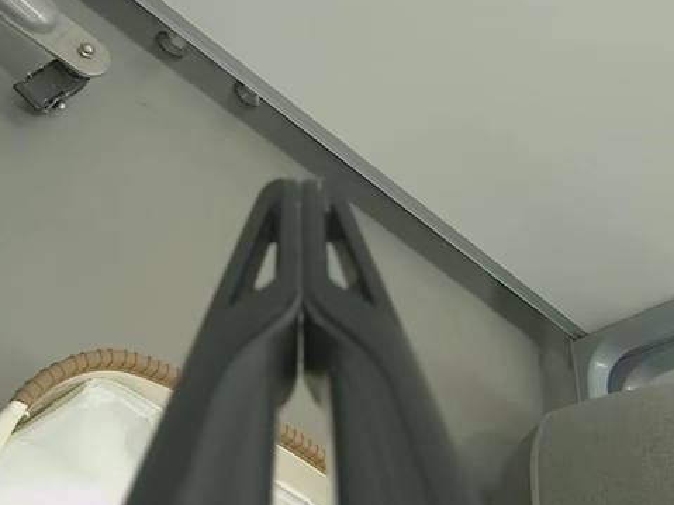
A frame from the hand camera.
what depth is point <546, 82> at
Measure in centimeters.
67.4 centimeters
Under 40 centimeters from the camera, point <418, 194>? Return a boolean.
False
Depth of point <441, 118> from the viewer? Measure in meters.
0.725 meters
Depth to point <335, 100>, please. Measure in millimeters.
725 millimeters
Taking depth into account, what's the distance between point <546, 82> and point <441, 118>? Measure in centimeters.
11.1 centimeters
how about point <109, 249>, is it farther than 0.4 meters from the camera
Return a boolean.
True
